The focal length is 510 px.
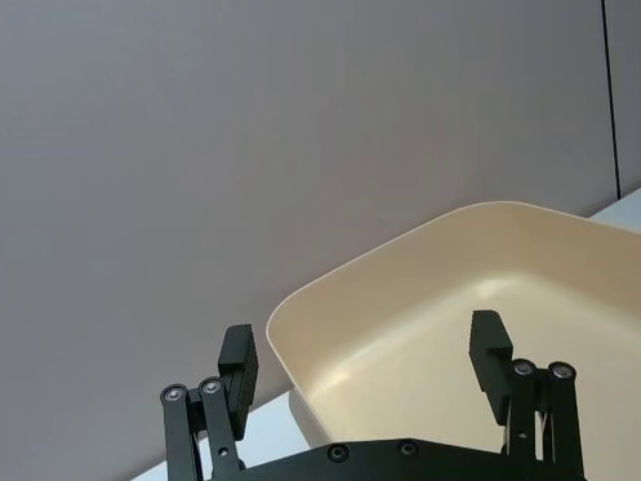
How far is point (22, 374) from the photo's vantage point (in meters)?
0.334

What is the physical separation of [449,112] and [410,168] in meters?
0.060

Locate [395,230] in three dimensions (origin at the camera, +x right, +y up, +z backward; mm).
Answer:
(65, 9, -441)

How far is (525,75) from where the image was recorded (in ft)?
1.527

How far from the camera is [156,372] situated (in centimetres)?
37.5

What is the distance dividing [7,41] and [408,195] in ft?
0.993

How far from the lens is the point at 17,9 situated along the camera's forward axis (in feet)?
0.932

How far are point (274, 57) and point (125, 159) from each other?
123mm

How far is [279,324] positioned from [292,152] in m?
0.127

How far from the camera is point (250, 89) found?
35.5 centimetres

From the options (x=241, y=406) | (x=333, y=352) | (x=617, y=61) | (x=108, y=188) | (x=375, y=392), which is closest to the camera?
(x=241, y=406)

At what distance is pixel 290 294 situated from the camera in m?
0.410

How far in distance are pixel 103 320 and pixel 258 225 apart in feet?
0.409

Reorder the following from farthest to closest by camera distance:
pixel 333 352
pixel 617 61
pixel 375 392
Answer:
pixel 617 61 > pixel 333 352 > pixel 375 392

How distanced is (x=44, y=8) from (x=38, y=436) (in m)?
0.272

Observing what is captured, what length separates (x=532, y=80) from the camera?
1.543 feet

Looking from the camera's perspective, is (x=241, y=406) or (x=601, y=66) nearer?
(x=241, y=406)

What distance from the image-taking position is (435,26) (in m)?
0.407

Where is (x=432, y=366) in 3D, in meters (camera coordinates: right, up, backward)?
(0.086, -0.096, -0.385)

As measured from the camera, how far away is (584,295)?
38.9cm

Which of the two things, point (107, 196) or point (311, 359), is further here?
point (311, 359)

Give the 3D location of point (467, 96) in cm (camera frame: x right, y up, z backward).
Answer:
(13.0, 12.7, -44.1)

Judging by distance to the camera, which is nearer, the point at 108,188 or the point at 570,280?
the point at 108,188
